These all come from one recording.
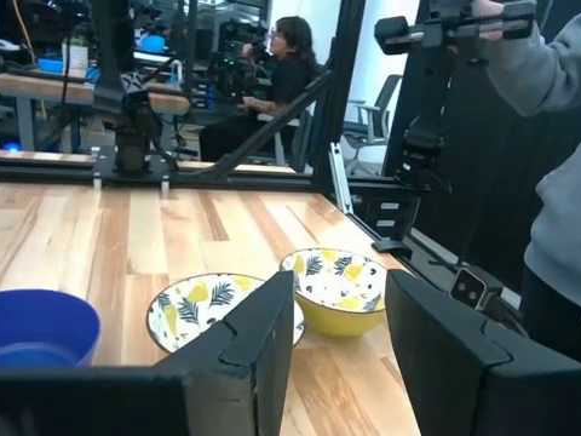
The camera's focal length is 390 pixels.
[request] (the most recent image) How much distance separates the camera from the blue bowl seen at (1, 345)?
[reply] 30 cm
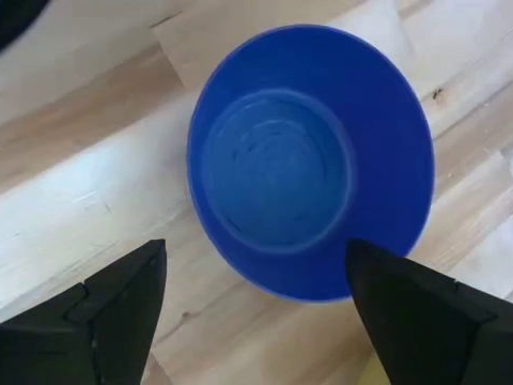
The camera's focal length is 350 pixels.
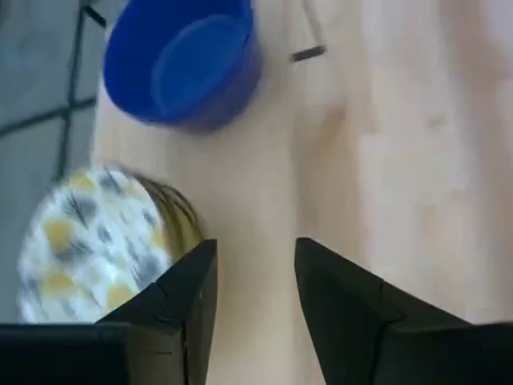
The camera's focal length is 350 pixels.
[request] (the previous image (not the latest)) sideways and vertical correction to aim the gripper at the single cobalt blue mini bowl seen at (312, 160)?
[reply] 4 cm to the right / 1 cm up
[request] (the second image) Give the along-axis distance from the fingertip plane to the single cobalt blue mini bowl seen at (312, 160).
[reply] 10 cm
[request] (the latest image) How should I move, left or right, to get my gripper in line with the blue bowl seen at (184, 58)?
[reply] left
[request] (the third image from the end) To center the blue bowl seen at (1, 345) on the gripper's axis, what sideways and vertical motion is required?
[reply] 25 cm to the left / 14 cm down
